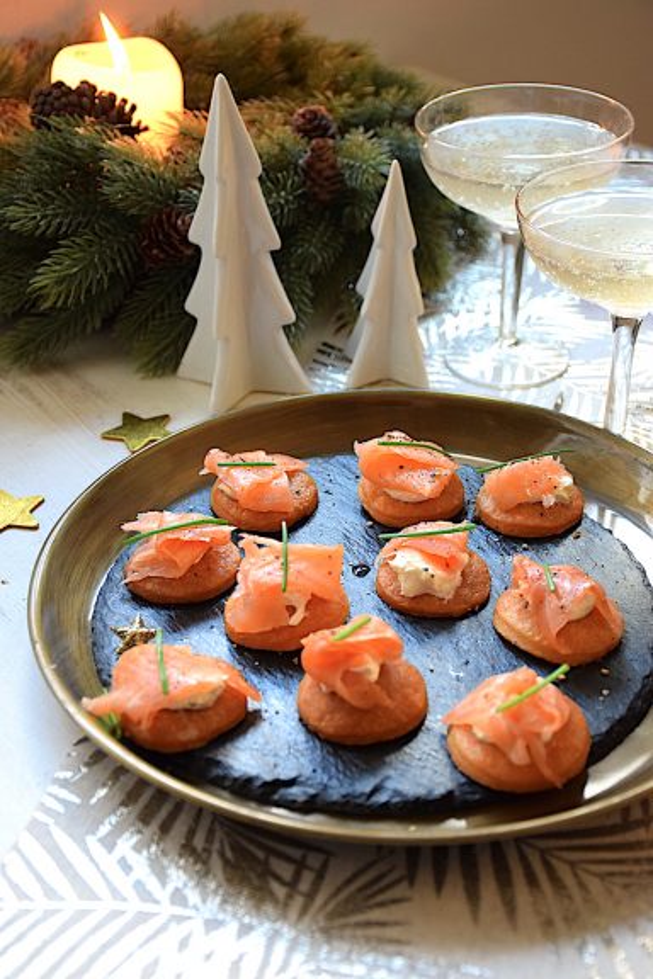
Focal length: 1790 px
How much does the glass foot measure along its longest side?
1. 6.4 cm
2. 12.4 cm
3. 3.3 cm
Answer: 1. 6.4 cm
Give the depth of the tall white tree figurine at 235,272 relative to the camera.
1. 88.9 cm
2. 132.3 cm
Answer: 1. 88.9 cm
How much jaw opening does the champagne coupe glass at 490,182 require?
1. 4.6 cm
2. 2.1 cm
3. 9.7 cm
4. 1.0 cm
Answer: 3. 9.7 cm
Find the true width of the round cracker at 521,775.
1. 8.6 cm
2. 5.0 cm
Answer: 2. 5.0 cm
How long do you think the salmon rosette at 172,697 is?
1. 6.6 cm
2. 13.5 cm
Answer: 1. 6.6 cm
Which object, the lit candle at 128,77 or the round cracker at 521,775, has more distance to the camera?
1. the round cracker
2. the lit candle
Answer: 2. the lit candle
